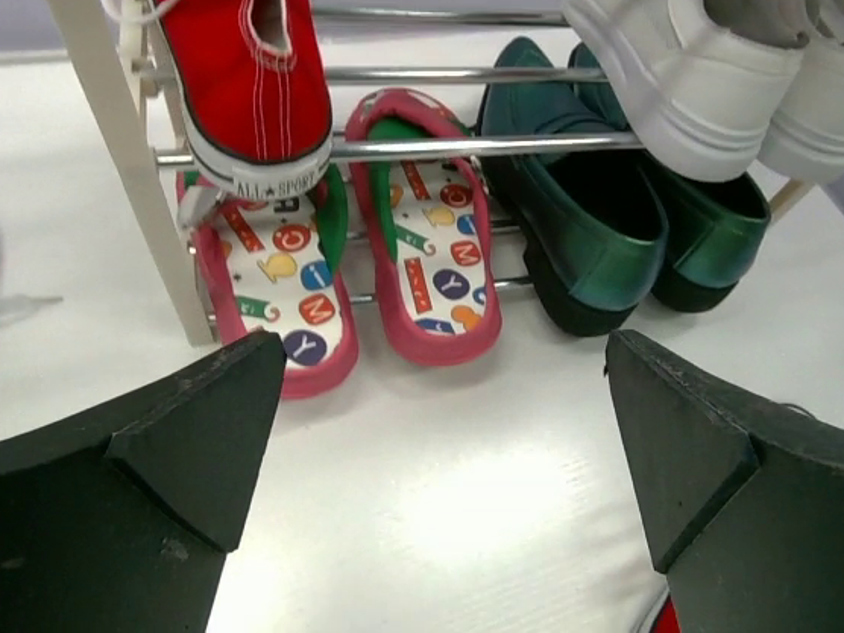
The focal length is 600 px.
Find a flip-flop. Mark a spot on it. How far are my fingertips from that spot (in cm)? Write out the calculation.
Where the fingertips would meet: at (443, 341), depth ≈ 14.9 cm
Flip-flop: at (269, 257), depth ≈ 39.8 cm
Ahead = object depth − fingertip depth = 39.8 − 14.9 = 24.9 cm
Right of the fingertips ≈ -12.7 cm
Down from the fingertips ≈ -2.9 cm
Straight-line distance = √(ahead² + right² + down²) = √(24.9² + (-12.7)² + (-2.9)²) = 28.1 cm
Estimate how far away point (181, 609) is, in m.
0.098
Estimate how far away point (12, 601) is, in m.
0.066
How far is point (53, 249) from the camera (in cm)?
43.7
